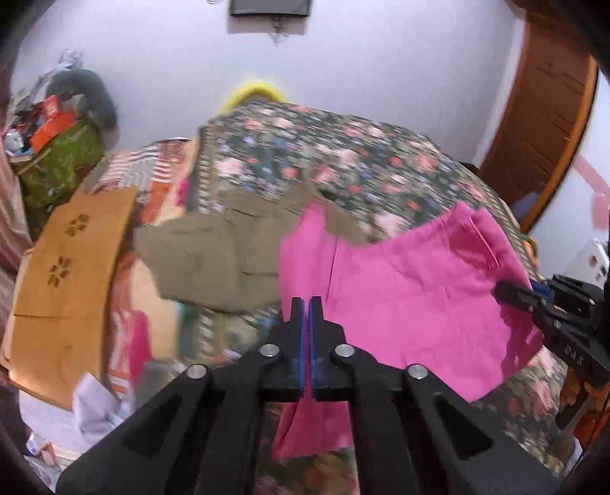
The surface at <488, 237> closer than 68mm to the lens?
No

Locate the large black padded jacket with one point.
I can't answer that: there isn't a large black padded jacket in the photo.

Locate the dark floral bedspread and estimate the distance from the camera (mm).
<343, 160>, 487mm

